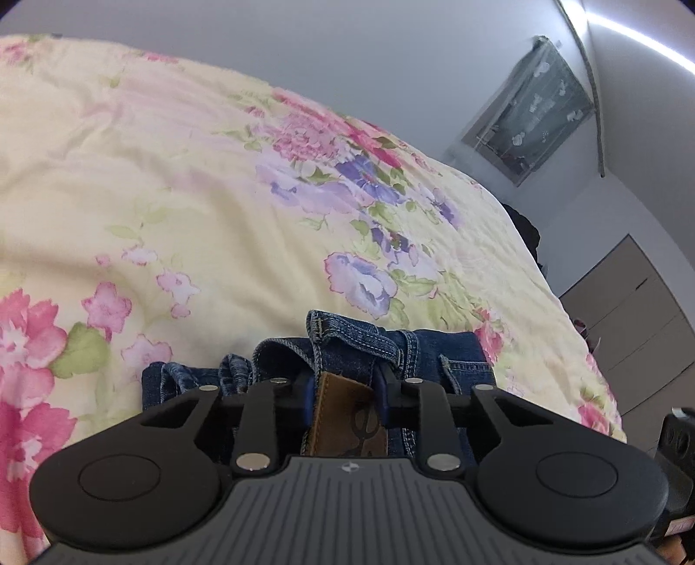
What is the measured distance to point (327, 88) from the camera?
1.44 metres

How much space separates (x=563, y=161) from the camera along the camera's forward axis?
2.15m

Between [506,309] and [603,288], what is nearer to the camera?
[506,309]

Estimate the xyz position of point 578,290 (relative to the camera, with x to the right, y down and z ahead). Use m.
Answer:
(2.088, 0.003, 2.419)

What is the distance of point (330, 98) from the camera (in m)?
1.50

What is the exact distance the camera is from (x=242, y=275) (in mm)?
215

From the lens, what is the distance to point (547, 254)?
2697 millimetres

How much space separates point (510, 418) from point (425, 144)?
208.3 centimetres

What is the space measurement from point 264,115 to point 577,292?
299.1 centimetres

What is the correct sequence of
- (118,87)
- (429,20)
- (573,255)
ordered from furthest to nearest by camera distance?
(573,255) > (429,20) > (118,87)

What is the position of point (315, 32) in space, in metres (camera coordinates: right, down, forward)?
(-0.162, -1.234, 1.186)

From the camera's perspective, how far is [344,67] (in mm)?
1371

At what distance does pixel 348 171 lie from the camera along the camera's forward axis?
422mm

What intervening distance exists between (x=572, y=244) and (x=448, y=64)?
205.1 cm

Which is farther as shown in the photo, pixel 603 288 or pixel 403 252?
pixel 603 288

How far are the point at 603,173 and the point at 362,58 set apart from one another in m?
2.56

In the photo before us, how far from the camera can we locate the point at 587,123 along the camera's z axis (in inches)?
73.08
